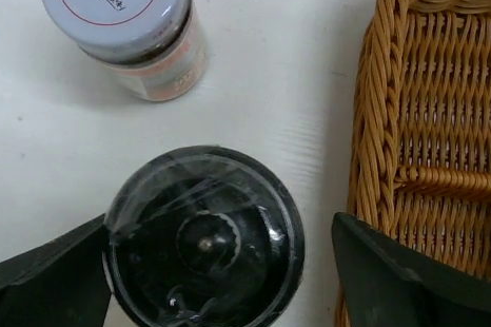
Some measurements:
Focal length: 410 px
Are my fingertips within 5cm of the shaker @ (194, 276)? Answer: yes
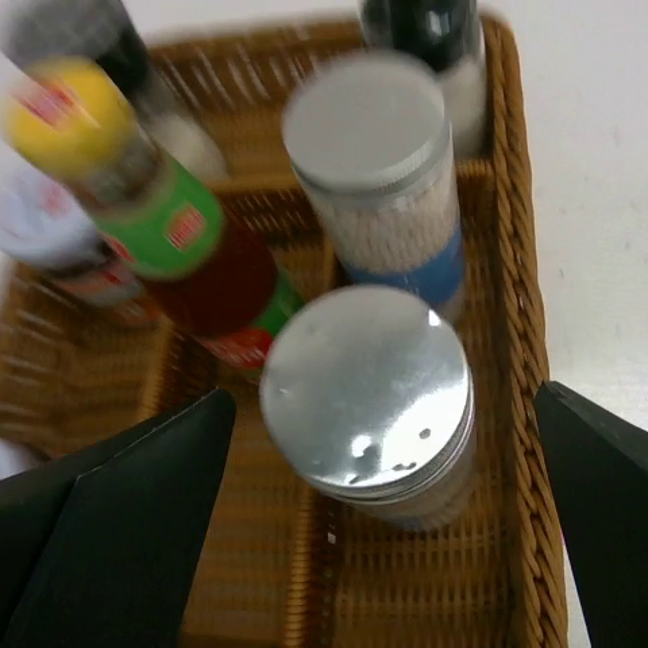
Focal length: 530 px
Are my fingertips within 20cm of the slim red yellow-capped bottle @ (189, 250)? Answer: yes
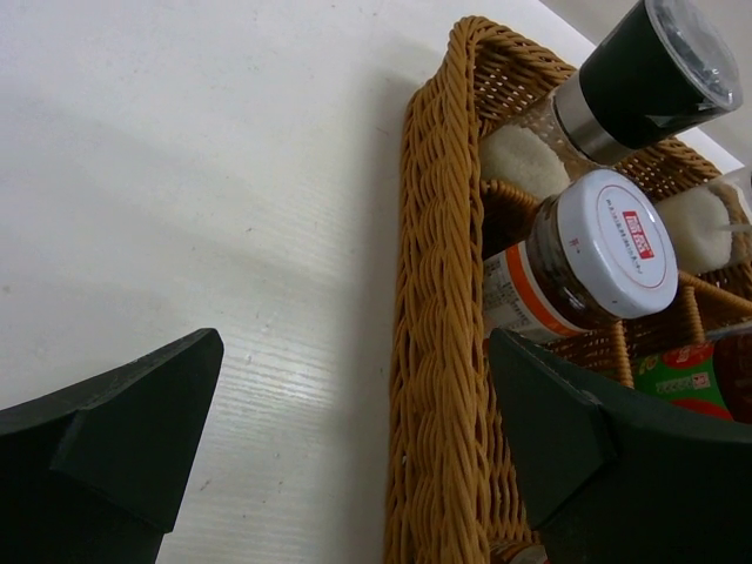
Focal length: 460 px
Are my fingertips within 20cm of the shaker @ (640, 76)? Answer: yes
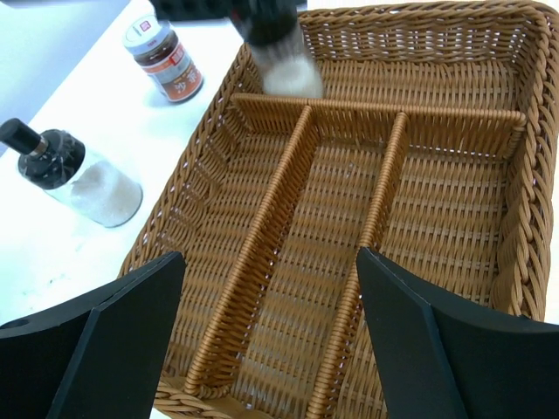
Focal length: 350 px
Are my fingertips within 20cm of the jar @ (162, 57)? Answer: no
